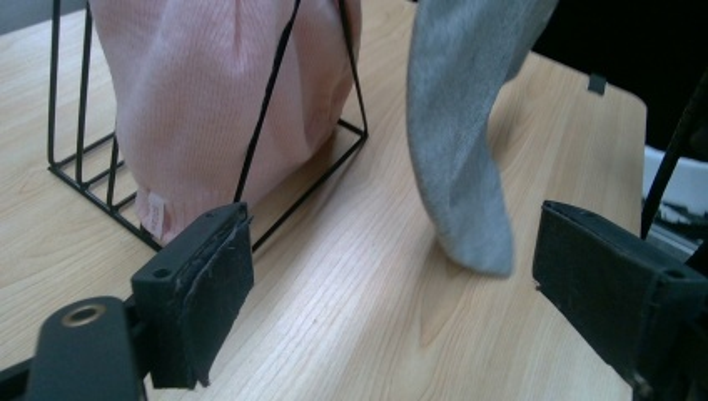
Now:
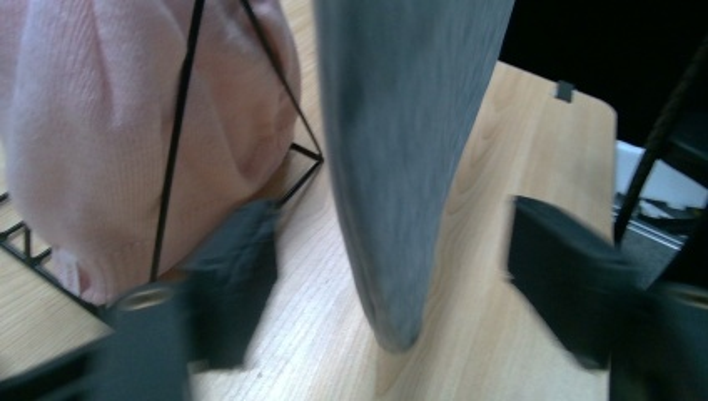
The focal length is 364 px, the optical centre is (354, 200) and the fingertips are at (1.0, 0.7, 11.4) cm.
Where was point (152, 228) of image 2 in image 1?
[236, 176]
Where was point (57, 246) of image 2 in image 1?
[148, 189]
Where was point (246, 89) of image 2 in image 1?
[321, 56]
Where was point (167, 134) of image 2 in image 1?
[264, 87]
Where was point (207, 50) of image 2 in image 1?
[303, 14]
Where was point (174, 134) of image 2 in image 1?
[268, 88]
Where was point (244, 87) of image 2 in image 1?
[320, 54]
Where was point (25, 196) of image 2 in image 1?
[140, 137]
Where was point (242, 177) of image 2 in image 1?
[305, 141]
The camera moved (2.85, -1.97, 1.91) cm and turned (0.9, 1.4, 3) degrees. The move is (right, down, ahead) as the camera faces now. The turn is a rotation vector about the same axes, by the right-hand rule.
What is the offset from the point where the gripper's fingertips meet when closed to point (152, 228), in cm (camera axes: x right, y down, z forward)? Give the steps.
Match in image 1: (236, 176)
Lens distortion: small
Corrected for the turn = (236, 176) rotated by (-0.9, -1.4, -3) degrees = (225, 188)
Disparity in x = 225 − 152 = 73 px
Pixels from centre = 225 − 354 = -129 px
Depth = (focal length × move right − pixels from centre × move ahead) ÷ disparity = (364 × 2.85 − (-129) × 1.91) ÷ 73 = (1037.4 − (-246.39)) ÷ 73 = 1283.79 ÷ 73 = 17.6 cm
Right of the camera = (x − centre x) × depth ÷ focal length = (152 − 354) × 17.6 ÷ 364 = -9.8 cm
Down from the camera = (y − centre y) × depth ÷ focal length = (228 − 200) × 17.6 ÷ 364 = 1.4 cm
Offset = (right, down, depth) − fingertips = (-9.8, 1.4, 17.6) − (1.0, 0.7, 11.4) = (-10.8, 0.7, 6.2) cm
Between the fingers? no
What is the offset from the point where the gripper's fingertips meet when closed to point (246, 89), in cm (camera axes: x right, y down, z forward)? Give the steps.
Match in image 1: (321, 56)
Lens distortion: small
Corrected for the turn = (321, 56) rotated by (-0.9, -1.4, -3) degrees = (305, 64)
Disparity in x = 305 − 246 = 59 px
Pixels from centre = 305 − 354 = -49 px
Depth = (focal length × move right − pixels from centre × move ahead) ÷ disparity = (364 × 2.85 − (-49) × 1.91) ÷ 59 = (1037.4 − (-93.59)) ÷ 59 = 1130.99 ÷ 59 = 19.2 cm
Right of the camera = (x − centre x) × depth ÷ focal length = (246 − 354) × 19.2 ÷ 364 = -5.7 cm
Down from the camera = (y − centre y) × depth ÷ focal length = (89 − 200) × 19.2 ÷ 364 = -5.9 cm
Offset = (right, down, depth) − fingertips = (-5.7, -5.9, 19.2) − (1.0, 0.7, 11.4) = (-6.7, -6.6, 7.8) cm
Between the fingers? no
